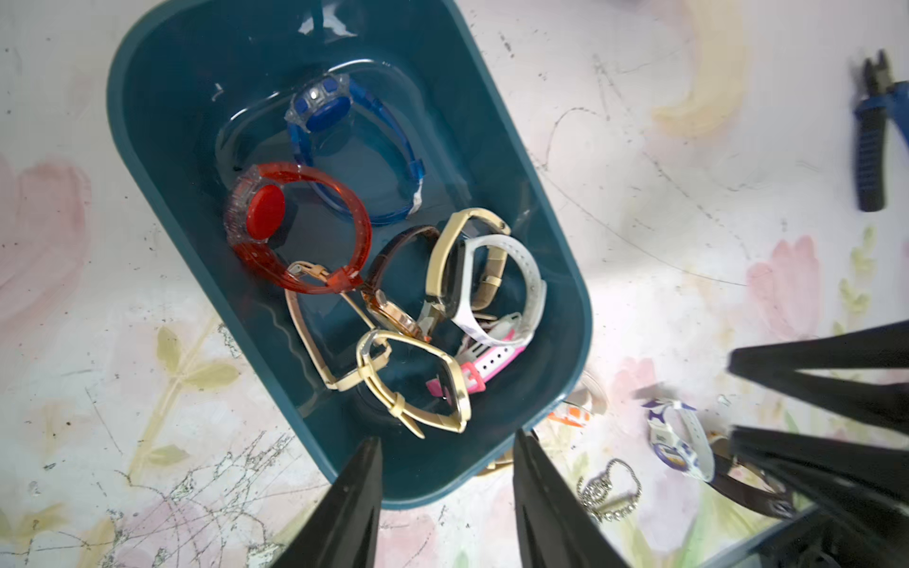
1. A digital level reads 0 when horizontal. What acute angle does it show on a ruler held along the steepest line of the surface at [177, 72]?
~82°
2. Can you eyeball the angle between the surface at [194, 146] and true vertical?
~7°
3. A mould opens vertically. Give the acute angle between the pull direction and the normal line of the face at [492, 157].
~86°
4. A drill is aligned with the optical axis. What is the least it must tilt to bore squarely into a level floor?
~16°
